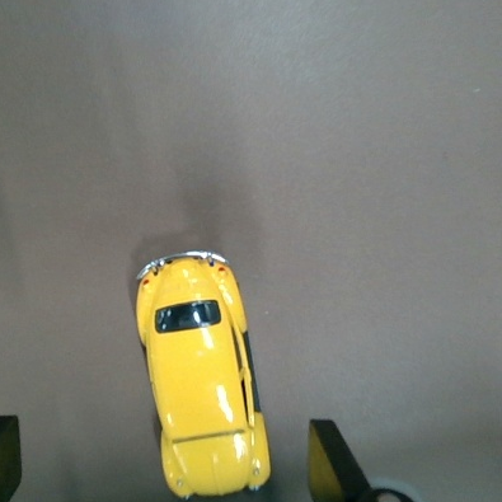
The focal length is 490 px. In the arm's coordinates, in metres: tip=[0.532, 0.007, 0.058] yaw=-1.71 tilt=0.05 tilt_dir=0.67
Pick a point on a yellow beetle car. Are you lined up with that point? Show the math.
Yellow beetle car: pixel (191, 318)
Spot straight below the gripper: (176, 390)
Offset right in the image ≈ 0.006 m
Offset up in the image ≈ 0.029 m
Image right, in the arm's axes = (cos(yaw), sin(yaw)) = (cos(-1.71), sin(-1.71)) = (-0.139, -0.990)
Image up, in the arm's axes = (-sin(yaw), cos(yaw)) = (0.990, -0.139)
Move = offset right * image right + offset up * image up = 0.006 * (-0.139, -0.990) + 0.029 * (0.990, -0.139) = (0.028, -0.010) m
New position = tip + move = (0.532, 0.007) + (0.028, -0.010) = (0.560, -0.003) m
Distance to move = sqrt(0.028^2 + (-0.010)^2) = 0.030 m
Lined up (within 0.02 m)? 0.030 >= 0.02, so no
